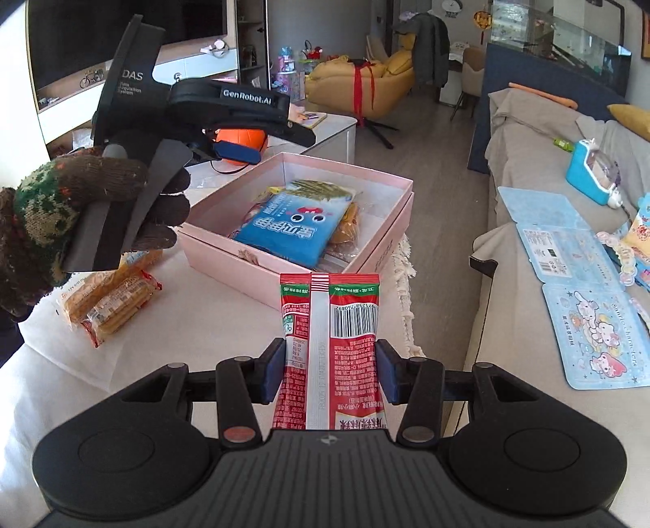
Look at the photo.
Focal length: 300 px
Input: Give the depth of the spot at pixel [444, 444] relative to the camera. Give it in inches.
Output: 2.1 inches
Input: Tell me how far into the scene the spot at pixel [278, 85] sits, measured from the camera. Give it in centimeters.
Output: 281.0 centimeters
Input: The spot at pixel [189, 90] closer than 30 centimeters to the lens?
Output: Yes
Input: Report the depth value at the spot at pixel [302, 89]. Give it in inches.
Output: 120.5 inches
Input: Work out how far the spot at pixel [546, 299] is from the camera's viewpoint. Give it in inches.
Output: 15.7 inches
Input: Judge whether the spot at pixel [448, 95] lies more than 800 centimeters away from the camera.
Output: No
